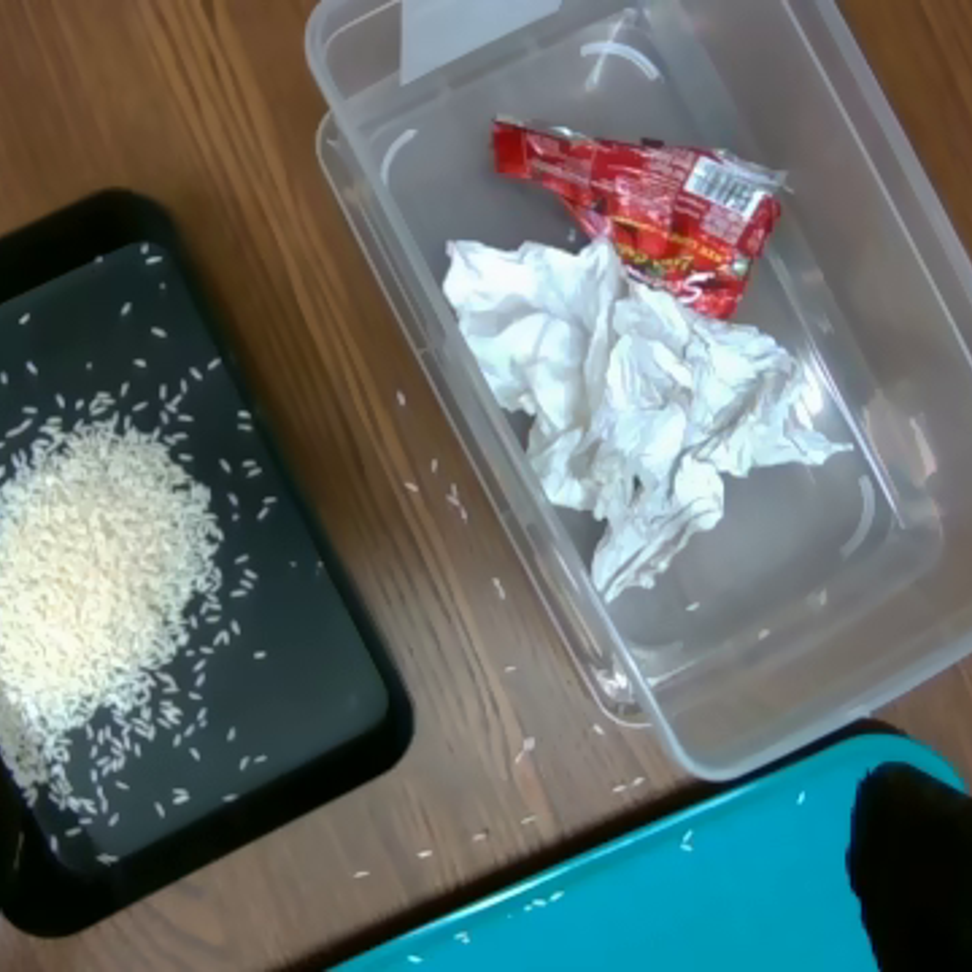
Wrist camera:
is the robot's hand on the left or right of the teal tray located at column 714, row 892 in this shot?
Left

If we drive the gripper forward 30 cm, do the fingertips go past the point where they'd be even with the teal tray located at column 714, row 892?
Yes

